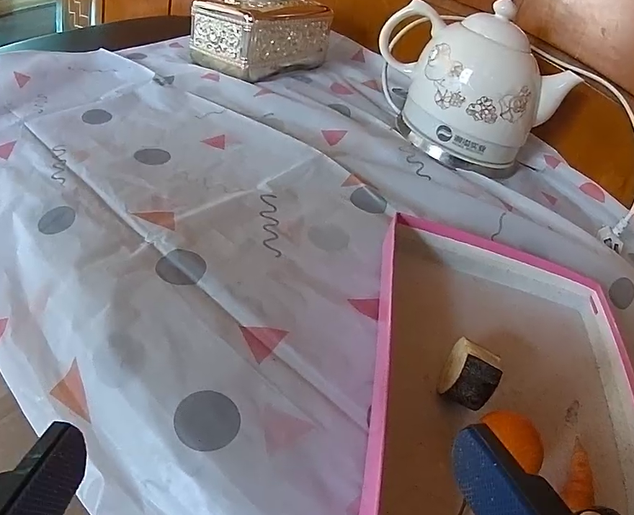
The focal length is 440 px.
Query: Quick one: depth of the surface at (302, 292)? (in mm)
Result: The camera is 270 millimeters from the surface at (302, 292).
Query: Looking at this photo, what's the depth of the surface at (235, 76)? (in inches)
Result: The depth is 21.0 inches.
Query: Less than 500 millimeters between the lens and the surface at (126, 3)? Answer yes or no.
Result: no
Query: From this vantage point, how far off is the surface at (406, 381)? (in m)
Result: 0.232 meters, roughly.
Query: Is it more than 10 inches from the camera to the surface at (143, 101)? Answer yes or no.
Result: yes
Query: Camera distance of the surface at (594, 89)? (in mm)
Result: 461 millimeters or so.
